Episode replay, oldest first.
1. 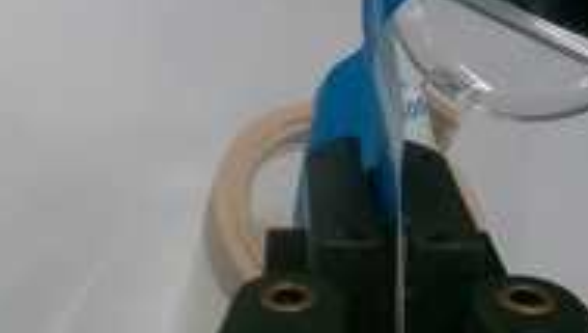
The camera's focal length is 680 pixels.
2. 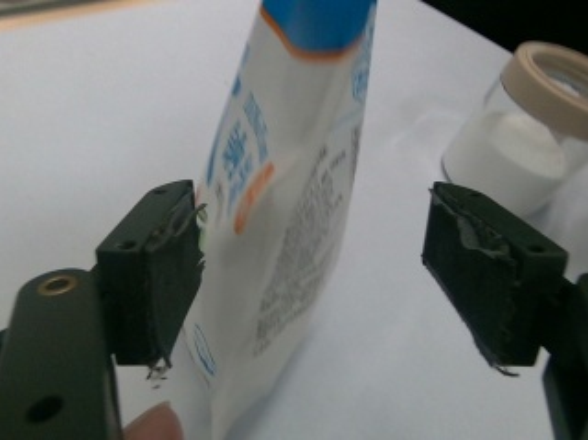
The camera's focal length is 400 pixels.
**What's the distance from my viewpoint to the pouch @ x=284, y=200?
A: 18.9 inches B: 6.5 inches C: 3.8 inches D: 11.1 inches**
C

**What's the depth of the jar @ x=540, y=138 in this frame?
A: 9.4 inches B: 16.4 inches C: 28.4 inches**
A

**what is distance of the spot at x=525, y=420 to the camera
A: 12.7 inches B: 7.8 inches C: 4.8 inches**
B

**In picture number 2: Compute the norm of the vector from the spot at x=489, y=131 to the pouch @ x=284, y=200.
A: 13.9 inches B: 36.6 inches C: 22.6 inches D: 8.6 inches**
D

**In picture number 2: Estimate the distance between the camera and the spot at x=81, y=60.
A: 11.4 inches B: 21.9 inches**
A

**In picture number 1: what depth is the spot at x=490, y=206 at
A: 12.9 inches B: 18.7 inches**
A

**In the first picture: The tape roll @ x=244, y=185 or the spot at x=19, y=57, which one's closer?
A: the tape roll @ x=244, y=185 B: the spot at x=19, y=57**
A

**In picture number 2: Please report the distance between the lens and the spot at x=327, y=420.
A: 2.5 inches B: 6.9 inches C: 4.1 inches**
B

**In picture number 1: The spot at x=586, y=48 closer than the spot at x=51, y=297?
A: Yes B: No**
A

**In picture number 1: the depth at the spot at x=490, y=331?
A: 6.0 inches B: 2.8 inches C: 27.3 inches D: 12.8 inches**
B

